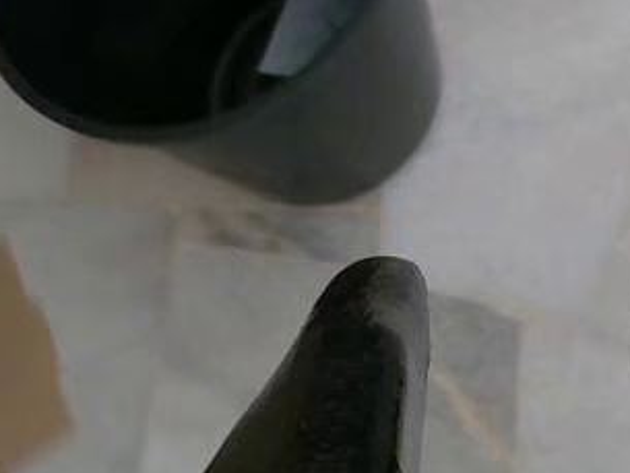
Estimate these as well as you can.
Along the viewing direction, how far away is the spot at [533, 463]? roughly 25.2 inches
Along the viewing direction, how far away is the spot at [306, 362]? roughly 2.8 inches
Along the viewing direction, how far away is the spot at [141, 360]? roughly 30.4 inches
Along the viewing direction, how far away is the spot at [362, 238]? roughly 28.4 inches
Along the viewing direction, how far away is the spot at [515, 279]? roughly 26.5 inches
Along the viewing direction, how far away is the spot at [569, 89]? roughly 27.1 inches
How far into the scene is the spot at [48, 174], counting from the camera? roughly 33.6 inches
